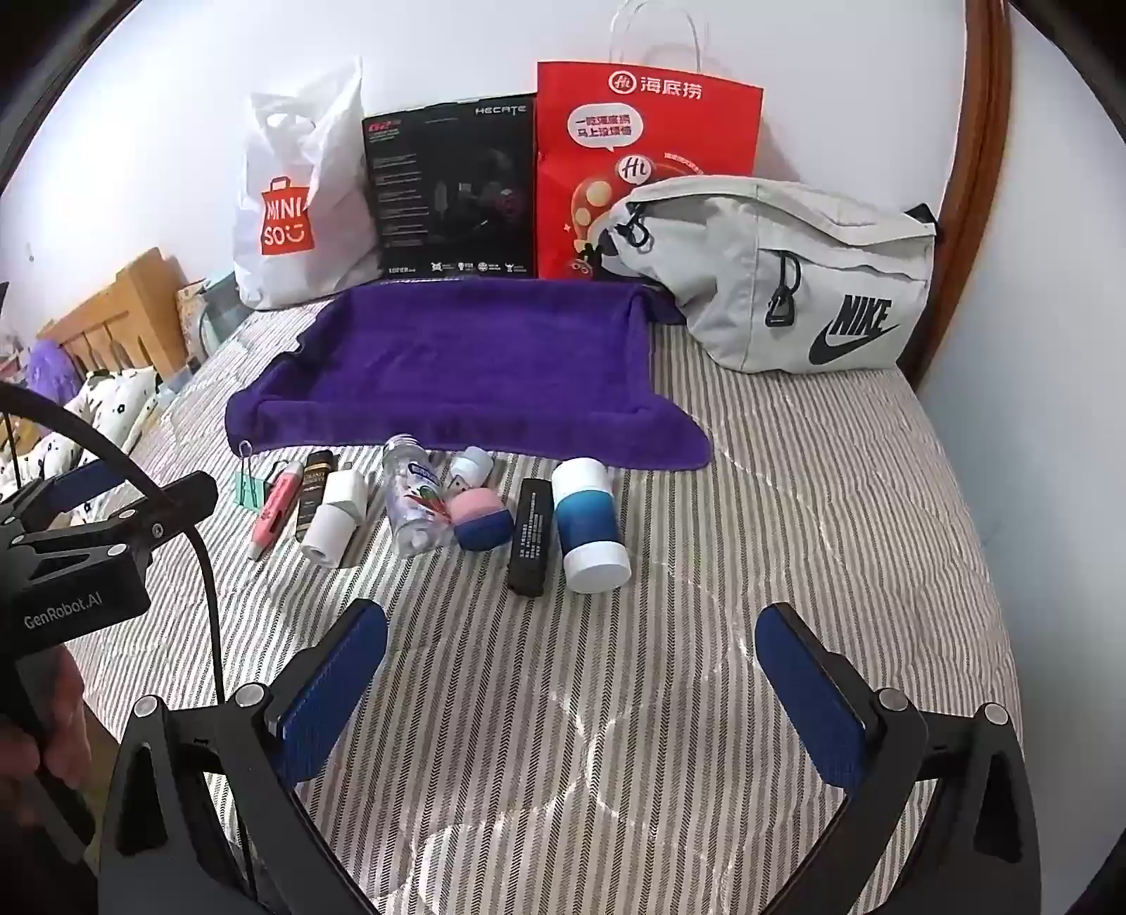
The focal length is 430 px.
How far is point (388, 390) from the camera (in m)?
0.349
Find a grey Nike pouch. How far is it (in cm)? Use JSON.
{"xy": [789, 282], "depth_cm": 30.3}
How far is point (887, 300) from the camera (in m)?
0.324
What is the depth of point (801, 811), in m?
0.154
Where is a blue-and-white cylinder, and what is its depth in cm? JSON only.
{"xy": [588, 521], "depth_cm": 23.4}
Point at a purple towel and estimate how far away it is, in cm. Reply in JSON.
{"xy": [465, 360], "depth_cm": 37.4}
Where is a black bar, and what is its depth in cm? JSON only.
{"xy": [530, 535], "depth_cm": 25.3}
